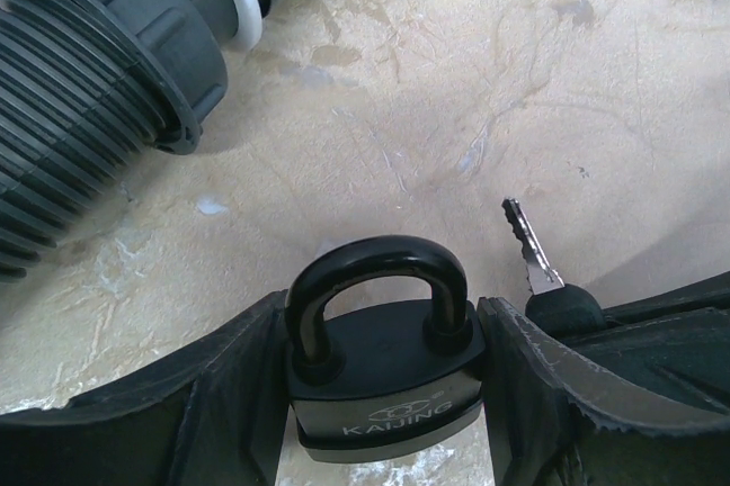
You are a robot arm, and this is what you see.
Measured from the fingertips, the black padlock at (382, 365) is thirty millimetres away.
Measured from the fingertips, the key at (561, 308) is sixty-three millimetres away.
